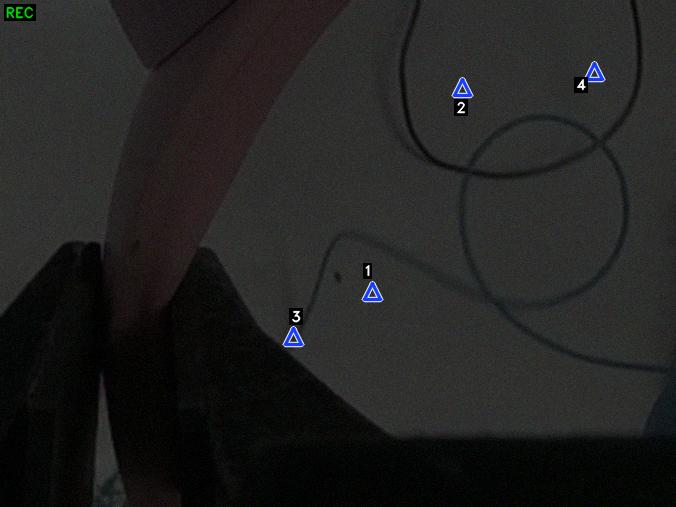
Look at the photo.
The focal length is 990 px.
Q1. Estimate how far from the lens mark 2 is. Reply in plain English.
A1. From where the picture was taken, mark 2 is about 520 millimetres away.

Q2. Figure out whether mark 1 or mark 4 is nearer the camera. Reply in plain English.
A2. Of mark 4 and mark 1, nearest the camera position is mark 1.

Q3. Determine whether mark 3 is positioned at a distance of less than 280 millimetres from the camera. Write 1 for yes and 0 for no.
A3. 0

